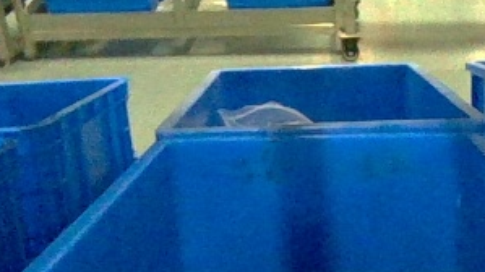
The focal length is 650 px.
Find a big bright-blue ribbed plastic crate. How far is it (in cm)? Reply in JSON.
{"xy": [349, 99], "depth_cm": 111.2}
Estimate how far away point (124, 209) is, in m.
0.514
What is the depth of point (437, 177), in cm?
68.3
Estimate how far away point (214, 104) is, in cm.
96.9
